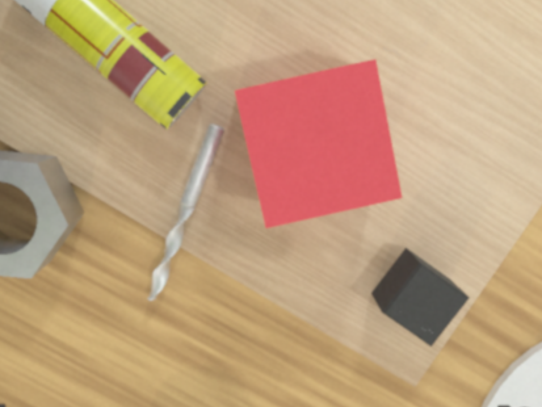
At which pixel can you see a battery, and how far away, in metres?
(100, 30), 0.191 metres

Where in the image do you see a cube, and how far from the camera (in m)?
[319, 143], 0.179 m

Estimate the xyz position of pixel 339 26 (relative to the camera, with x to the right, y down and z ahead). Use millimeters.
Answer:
(24, -61, 213)

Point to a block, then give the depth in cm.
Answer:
(419,297), 21.0 cm

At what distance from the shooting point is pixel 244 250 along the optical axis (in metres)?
0.227

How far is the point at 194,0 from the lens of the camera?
210 mm

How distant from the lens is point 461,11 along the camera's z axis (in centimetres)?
21.3

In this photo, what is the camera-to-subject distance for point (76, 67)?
0.699ft

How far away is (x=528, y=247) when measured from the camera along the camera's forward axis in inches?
9.11

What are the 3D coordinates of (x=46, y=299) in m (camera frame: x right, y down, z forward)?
(-0.083, 0.035, 0.230)

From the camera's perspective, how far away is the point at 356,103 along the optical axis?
17.7cm

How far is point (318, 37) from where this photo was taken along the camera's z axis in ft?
0.700

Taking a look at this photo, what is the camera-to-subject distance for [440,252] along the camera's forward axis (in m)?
0.229
